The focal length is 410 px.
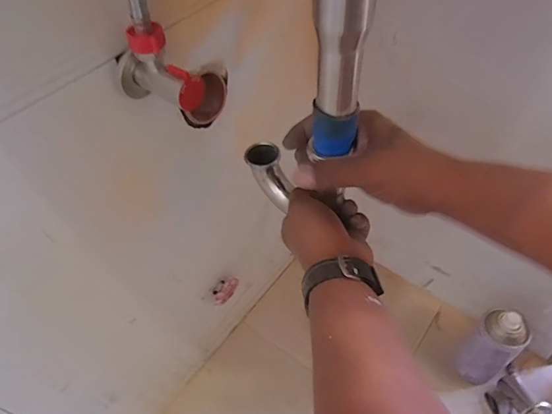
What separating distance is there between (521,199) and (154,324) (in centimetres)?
45.4

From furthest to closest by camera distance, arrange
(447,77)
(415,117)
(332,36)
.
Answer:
(415,117), (447,77), (332,36)

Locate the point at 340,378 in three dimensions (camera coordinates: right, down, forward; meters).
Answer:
(0.041, 0.110, 0.260)

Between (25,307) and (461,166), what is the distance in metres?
0.413

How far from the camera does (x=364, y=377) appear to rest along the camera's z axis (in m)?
0.249

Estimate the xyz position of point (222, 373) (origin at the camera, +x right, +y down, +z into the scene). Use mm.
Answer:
(-96, 298, 727)

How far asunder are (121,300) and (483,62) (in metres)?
0.507

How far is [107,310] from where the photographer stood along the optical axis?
0.478 m

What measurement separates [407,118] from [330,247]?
0.290m

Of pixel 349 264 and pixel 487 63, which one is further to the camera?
pixel 487 63

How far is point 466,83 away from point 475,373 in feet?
1.497

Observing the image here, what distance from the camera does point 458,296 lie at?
73.7cm

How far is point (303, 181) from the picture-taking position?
0.331 meters

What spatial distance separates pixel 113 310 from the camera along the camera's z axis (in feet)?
1.590

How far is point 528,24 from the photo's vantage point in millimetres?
406

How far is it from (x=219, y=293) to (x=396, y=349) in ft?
1.265

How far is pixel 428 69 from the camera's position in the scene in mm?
505

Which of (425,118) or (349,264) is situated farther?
(425,118)

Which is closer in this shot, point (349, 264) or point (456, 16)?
point (349, 264)

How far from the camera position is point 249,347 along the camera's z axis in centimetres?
76.1

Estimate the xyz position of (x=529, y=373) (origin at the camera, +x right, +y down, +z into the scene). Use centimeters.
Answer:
(42.5, 27.9, 67.9)

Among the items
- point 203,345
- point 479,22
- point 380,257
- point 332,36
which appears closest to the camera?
point 332,36

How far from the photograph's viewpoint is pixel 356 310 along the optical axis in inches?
11.90
